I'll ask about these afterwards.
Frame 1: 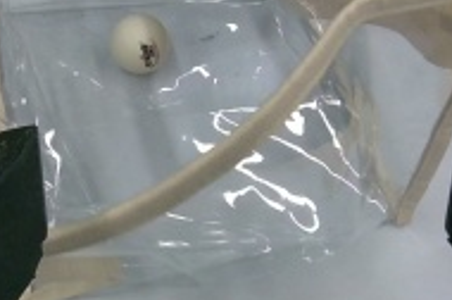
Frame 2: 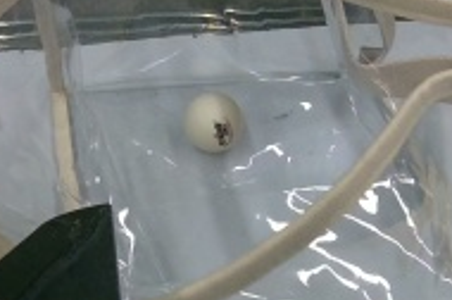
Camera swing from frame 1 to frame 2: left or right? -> Left.
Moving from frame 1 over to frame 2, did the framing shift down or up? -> Up.
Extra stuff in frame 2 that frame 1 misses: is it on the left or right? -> Left.
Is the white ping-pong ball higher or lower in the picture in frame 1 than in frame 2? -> Higher.
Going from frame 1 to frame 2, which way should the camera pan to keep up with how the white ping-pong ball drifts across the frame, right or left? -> Right.
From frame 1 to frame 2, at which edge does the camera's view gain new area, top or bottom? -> Top.
